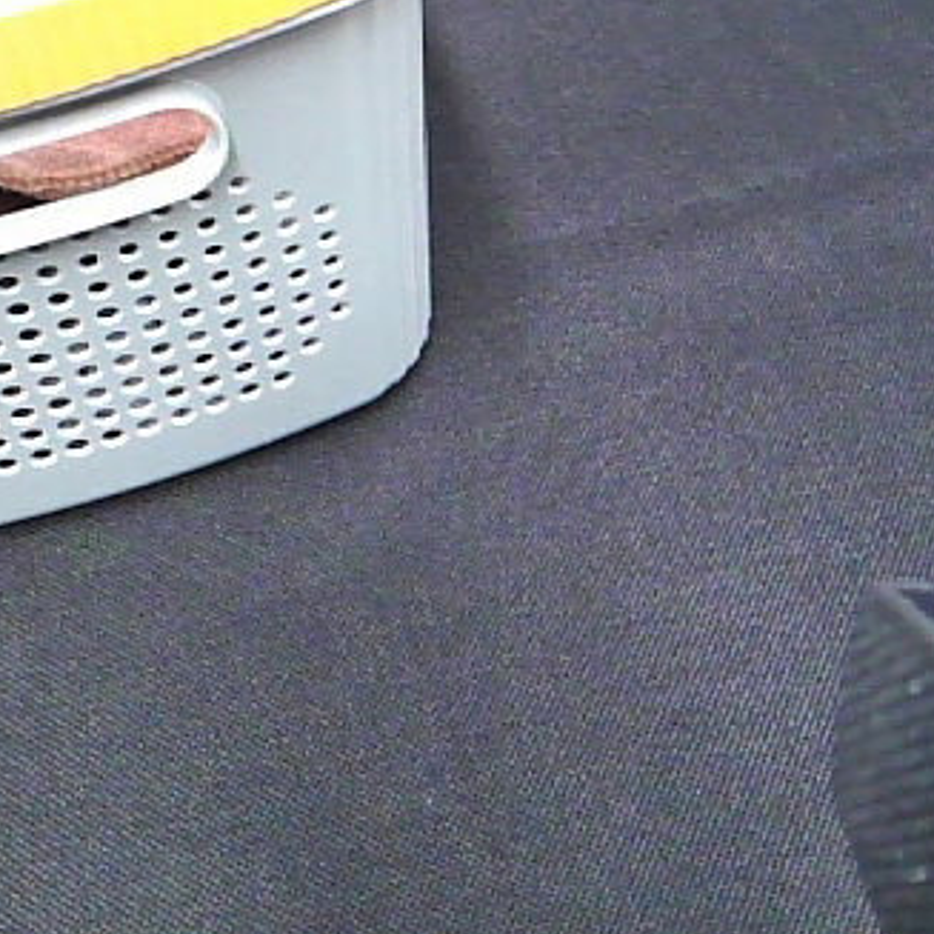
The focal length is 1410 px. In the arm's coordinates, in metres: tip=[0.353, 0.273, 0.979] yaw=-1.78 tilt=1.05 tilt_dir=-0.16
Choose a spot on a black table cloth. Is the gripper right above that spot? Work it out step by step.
Black table cloth: pixel (772, 267)
Going straight down, the gripper lands: below the picture
Offset right in the picture ≈ 0.111 m
Offset up in the picture ≈ 0.262 m
Picture right, in the arm's axes = (cos(yaw), sin(yaw)) = (cos(-1.78), sin(-1.78)) = (-0.208, -0.978)
Picture up, in the arm's axes = (-sin(yaw), cos(yaw)) = (0.978, -0.208)
Move = offset right × picture right + offset up × picture up = 0.111 × (-0.208, -0.978) + 0.262 × (0.978, -0.208) = (0.233, -0.163) m
Target = tip + move = (0.353, 0.273) + (0.233, -0.163) = (0.586, 0.110) m
Distance to move = √(0.233² + (-0.163)²) = 0.284 m
Lined up (within 0.02 m)? 0.284 ≥ 0.02, so no
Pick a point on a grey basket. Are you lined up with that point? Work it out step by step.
Grey basket: pixel (55, 358)
Going straight down, the gripper lands: below the picture
Offset right in the picture ≈ -0.101 m
Offset up in the picture ≈ 0.175 m
Picture right, in the arm's axes = (cos(yaw), sin(yaw)) = (cos(-1.78), sin(-1.78)) = (-0.208, -0.978)
Picture up, in the arm's axes = (-sin(yaw), cos(yaw)) = (0.978, -0.208)
Move = offset right × picture right + offset up × picture up = -0.101 × (-0.208, -0.978) + 0.175 × (0.978, -0.208) = (0.192, 0.062) m
Target = tip + move = (0.353, 0.273) + (0.192, 0.062) = (0.545, 0.335) m
Distance to move = √(0.192² + 0.062²) = 0.202 m
Lined up (within 0.02 m)? 0.202 ≥ 0.02, so no
